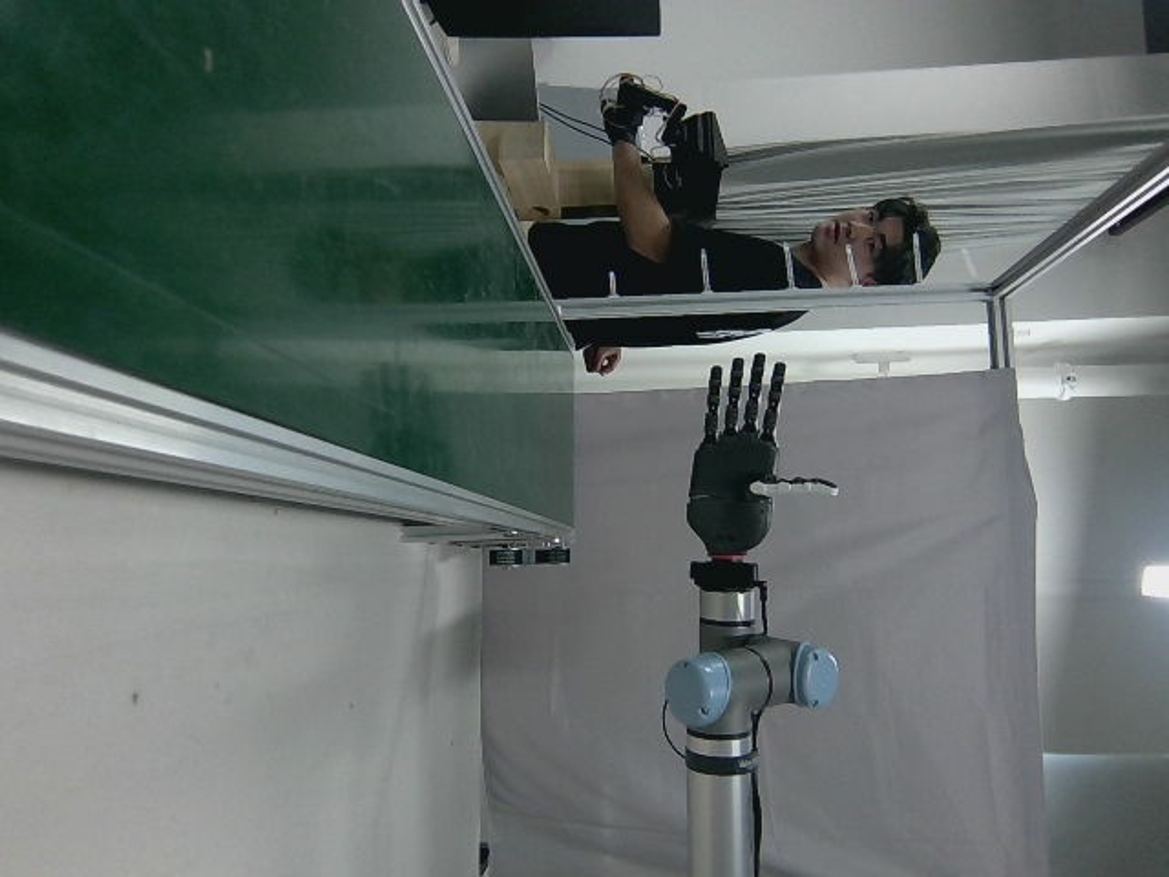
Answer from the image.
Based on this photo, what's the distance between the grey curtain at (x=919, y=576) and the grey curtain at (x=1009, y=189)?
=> About 1579 mm
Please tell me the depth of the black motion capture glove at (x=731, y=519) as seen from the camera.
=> About 1123 mm
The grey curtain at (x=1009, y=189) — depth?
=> About 2484 mm
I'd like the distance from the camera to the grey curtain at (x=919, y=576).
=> About 1439 mm
